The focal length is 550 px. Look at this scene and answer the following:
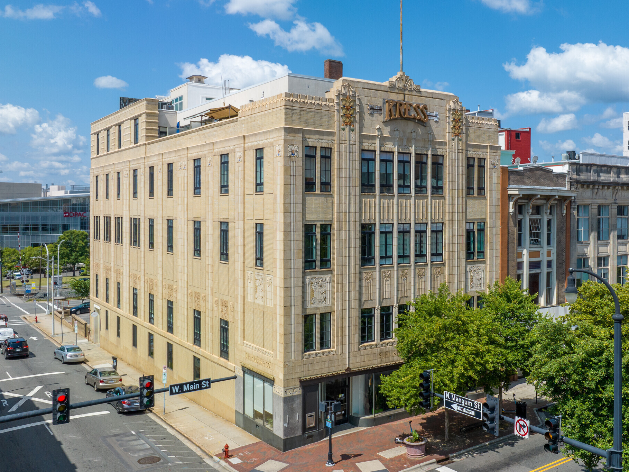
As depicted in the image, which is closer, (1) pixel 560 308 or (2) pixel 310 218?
(2) pixel 310 218

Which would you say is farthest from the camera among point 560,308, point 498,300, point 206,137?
point 560,308

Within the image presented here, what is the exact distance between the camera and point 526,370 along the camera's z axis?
28.1m

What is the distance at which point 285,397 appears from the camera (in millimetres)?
27720

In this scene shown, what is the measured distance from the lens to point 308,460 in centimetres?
2645

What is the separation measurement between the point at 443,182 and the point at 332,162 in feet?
27.0

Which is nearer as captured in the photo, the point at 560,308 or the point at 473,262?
the point at 473,262

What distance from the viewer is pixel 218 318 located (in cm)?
3412

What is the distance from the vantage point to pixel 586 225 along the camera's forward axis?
44.1 metres

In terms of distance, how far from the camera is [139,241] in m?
46.3

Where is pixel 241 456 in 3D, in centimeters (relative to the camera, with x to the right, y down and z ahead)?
(-366, 1106, 2743)

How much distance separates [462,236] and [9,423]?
29494 millimetres

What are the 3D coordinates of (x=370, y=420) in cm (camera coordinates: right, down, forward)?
(310, 1029, 3059)

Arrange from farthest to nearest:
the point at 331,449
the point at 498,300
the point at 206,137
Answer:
1. the point at 206,137
2. the point at 498,300
3. the point at 331,449

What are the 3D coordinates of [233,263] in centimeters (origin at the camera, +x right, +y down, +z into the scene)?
(-484, 161, 3251)

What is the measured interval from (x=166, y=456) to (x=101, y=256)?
31869 millimetres

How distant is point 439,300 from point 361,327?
473cm

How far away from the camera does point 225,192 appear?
110ft

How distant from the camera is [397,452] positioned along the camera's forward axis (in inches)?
1076

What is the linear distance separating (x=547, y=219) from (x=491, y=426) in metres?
24.8

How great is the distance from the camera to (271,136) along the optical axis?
28.8 m

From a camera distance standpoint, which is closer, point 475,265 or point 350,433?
point 350,433

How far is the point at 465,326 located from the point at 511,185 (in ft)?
49.0
